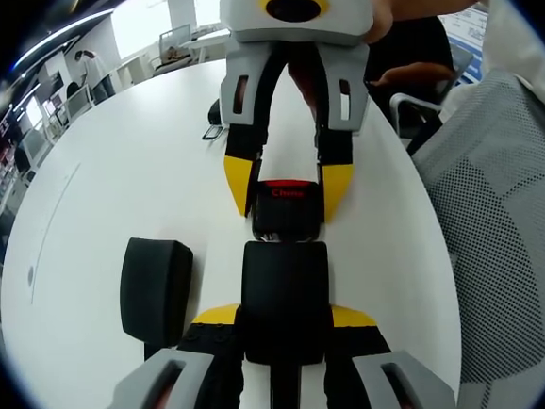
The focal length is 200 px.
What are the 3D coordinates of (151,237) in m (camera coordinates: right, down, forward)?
(-0.112, 0.029, 0.159)

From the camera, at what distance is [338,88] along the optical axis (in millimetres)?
104

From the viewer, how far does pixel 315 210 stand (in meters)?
0.139

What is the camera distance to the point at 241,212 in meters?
0.157

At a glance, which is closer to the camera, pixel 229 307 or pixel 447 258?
pixel 229 307

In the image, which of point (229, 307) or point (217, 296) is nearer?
point (229, 307)

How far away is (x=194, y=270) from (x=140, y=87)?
0.663m

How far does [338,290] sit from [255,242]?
2.73 inches

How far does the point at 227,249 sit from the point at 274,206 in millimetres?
50

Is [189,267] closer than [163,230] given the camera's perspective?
Yes

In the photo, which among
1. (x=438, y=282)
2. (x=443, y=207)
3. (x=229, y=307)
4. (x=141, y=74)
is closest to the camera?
(x=229, y=307)

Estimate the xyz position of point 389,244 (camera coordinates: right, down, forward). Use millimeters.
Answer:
(97, 33, 143)

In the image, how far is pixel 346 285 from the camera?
12.9 cm

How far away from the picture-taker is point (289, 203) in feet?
0.458

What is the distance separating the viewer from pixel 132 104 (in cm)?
37.1

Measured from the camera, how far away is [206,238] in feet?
0.511

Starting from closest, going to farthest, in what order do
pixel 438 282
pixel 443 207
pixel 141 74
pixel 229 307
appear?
pixel 229 307
pixel 438 282
pixel 443 207
pixel 141 74

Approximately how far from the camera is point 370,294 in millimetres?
123

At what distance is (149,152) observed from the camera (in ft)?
0.760

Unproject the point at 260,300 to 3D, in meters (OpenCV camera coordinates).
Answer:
(-0.007, 0.051, 0.098)

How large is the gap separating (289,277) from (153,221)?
0.465 feet

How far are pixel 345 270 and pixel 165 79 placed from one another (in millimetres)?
644

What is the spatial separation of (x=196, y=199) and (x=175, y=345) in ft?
0.420
